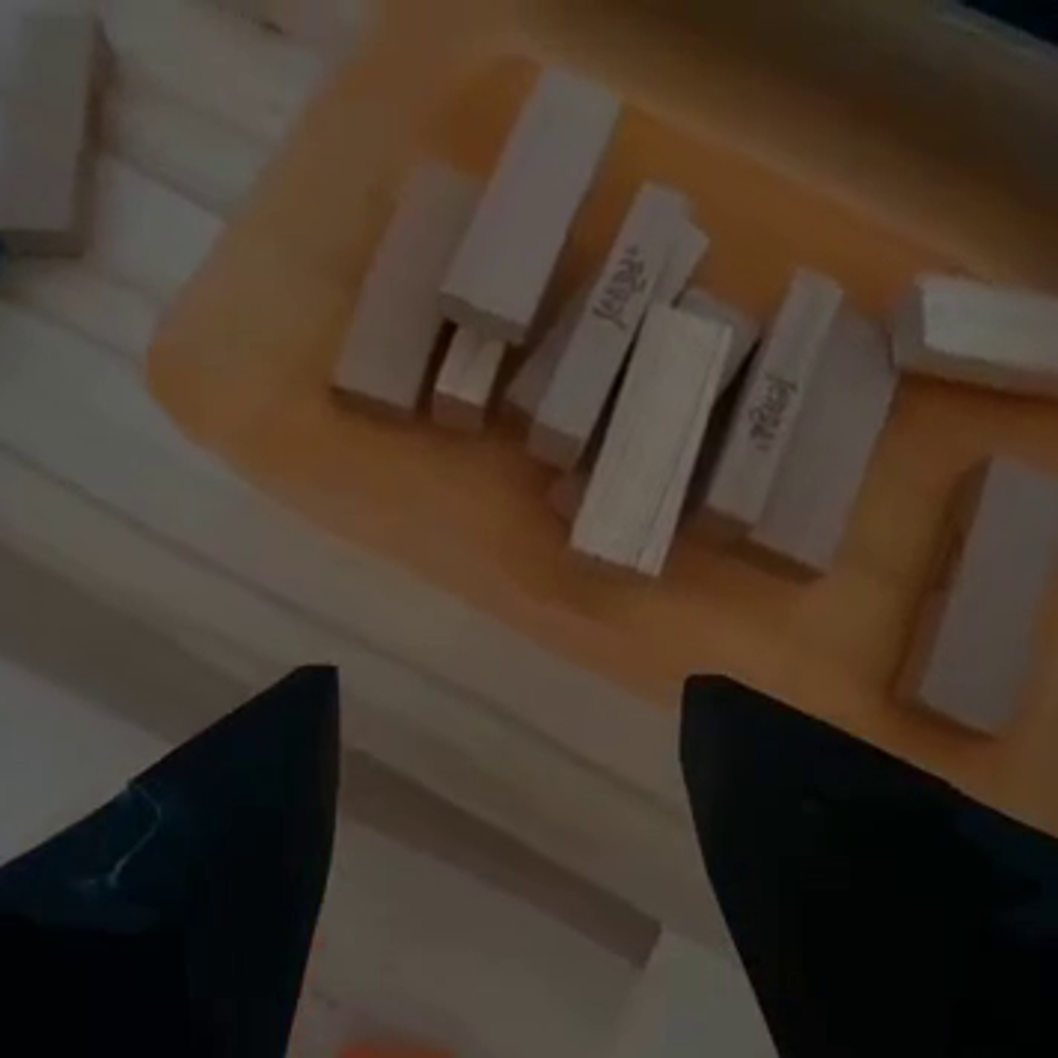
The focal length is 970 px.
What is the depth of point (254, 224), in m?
0.297
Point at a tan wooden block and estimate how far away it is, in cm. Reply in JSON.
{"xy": [536, 188], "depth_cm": 25.7}
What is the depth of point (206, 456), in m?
0.280
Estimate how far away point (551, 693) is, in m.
0.267
